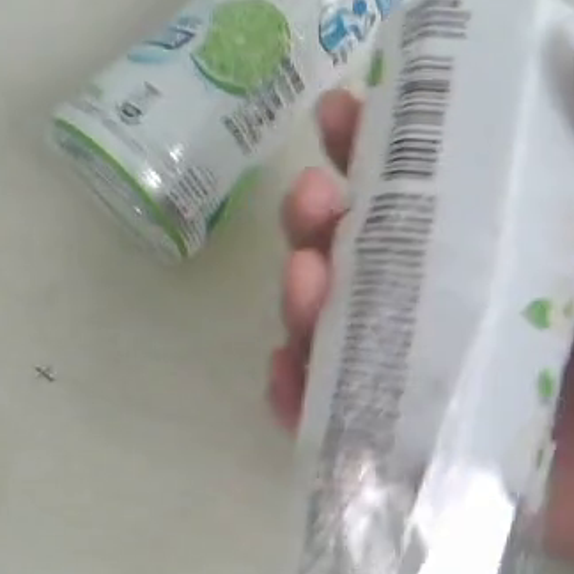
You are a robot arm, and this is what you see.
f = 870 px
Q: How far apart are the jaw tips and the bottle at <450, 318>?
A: The separation between the fingertips and the bottle at <450, 318> measures 3 inches.
